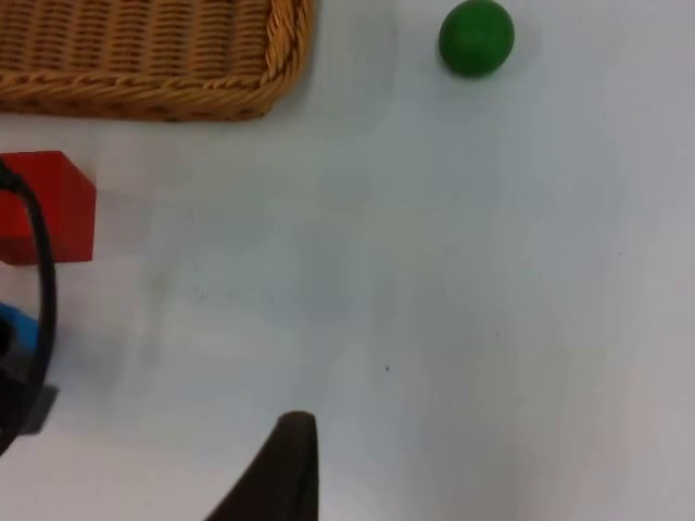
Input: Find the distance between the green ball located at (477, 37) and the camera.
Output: Around 0.382m.
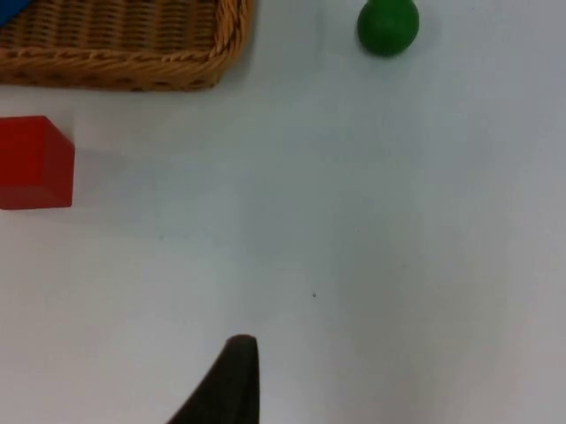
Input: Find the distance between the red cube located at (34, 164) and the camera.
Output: Around 0.337m.
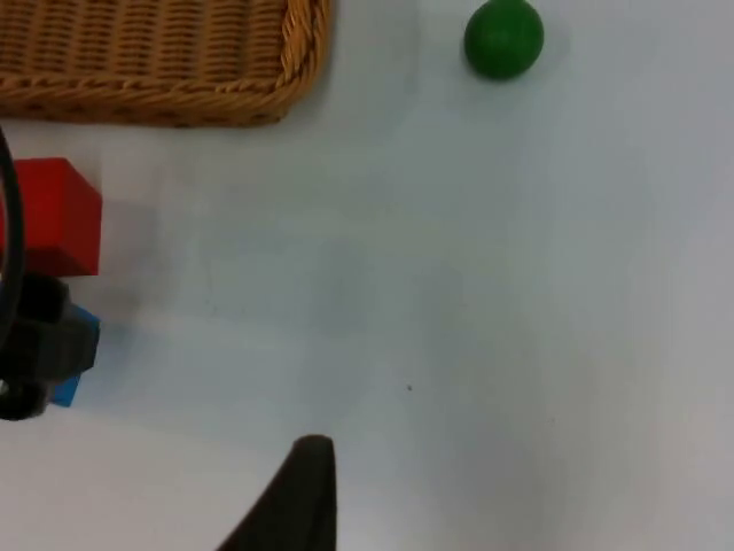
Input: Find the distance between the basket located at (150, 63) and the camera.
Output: Around 0.409m.
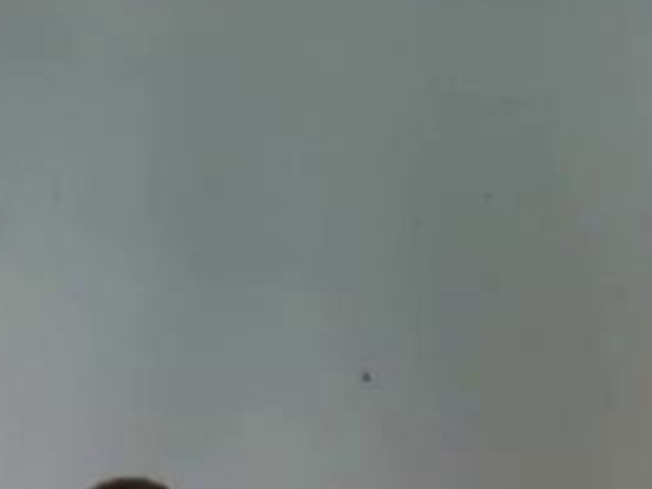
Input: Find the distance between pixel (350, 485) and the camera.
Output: Around 0.355m.
